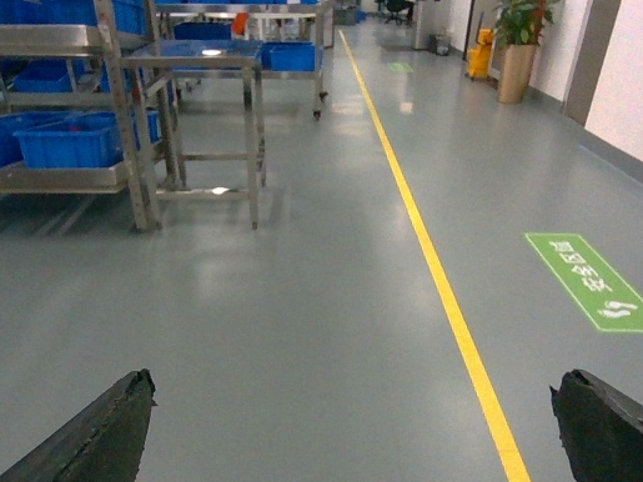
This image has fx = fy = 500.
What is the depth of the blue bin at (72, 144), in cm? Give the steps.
Physical span ≈ 39.7 cm
Endpoints: (22, 152), (119, 137)
Span in the image = sqrt((119 - 22)^2 + (152 - 137)^2) = 98 px
Depth = focal length * physical span / span in the image = 500 * 39.7 / 98 = 202.6 cm
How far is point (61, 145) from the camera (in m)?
2.081
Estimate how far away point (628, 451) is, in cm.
8.1
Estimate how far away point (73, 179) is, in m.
2.130
